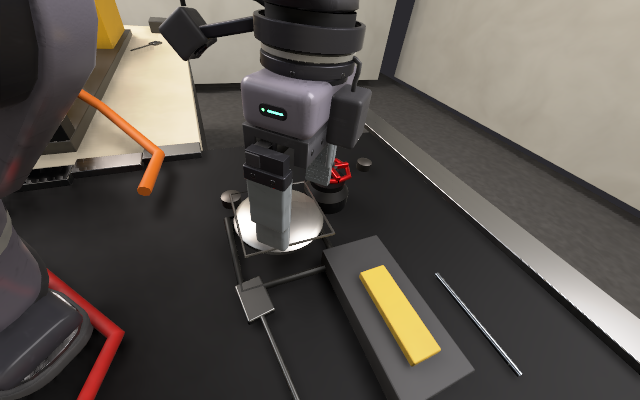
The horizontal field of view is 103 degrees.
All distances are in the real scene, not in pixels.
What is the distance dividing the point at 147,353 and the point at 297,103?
0.334 metres

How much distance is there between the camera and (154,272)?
0.369m

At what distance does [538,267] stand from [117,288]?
654 mm

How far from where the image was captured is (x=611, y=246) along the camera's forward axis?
5.066 feet

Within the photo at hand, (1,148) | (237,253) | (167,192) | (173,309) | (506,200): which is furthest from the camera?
(506,200)

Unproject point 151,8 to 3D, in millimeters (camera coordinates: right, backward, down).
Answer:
(-1385, -2086, -1574)

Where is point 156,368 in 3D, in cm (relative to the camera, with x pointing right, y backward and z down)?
(-18.3, -28.4, 18.9)

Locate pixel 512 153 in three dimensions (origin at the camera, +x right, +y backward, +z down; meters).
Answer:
(1.782, -2.350, -0.431)

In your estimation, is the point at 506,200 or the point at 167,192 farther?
the point at 506,200

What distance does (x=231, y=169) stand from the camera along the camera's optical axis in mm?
572

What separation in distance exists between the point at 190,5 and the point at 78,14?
2.842 meters

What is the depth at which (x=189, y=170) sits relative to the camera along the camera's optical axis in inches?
21.81

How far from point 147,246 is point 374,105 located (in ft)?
9.503

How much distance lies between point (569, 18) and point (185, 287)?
111.86 inches

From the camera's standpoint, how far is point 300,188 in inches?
21.55

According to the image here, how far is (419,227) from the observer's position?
49.6cm

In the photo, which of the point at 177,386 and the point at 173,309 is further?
the point at 173,309

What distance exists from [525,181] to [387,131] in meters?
1.882

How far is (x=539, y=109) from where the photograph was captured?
208.2 cm

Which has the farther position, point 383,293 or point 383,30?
point 383,30

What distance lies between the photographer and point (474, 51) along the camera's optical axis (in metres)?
2.472

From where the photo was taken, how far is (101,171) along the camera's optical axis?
1.664 feet

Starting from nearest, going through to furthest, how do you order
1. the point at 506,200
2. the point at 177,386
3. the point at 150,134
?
1. the point at 177,386
2. the point at 150,134
3. the point at 506,200
